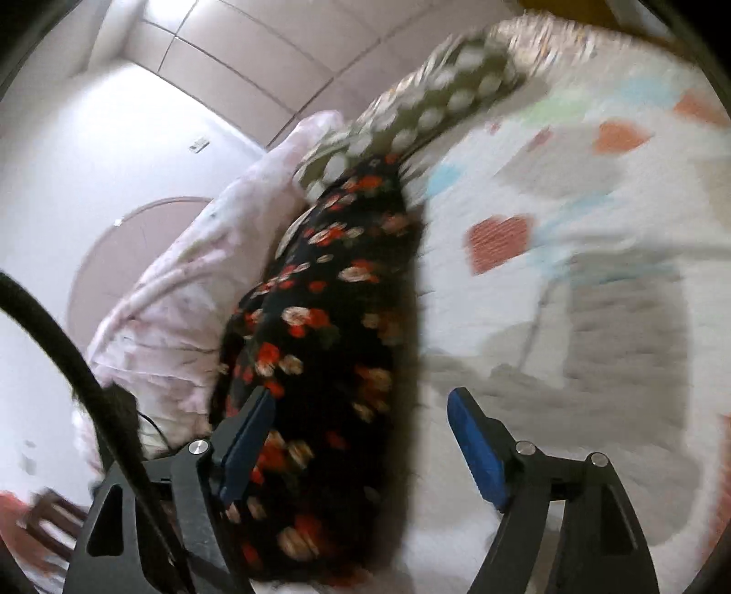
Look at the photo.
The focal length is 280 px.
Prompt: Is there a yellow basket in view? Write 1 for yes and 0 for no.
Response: 0

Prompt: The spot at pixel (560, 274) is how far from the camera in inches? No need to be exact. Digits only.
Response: 5

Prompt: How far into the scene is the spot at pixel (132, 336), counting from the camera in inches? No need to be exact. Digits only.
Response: 16

